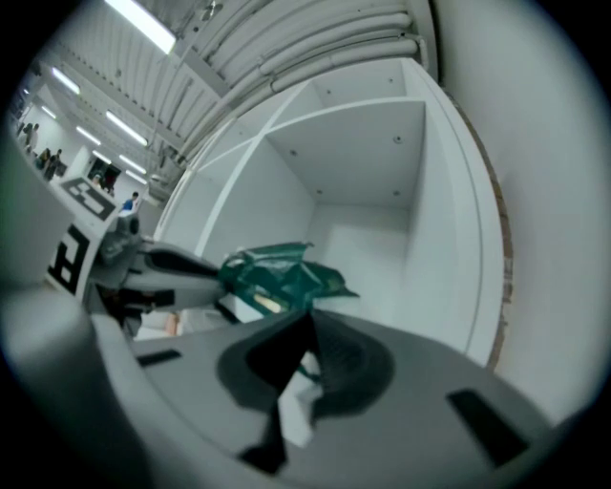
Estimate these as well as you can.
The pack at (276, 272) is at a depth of 5 in.
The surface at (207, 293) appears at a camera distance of 5 in.
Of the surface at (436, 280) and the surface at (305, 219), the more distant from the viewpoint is the surface at (305, 219).
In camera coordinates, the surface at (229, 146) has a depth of 21 in.
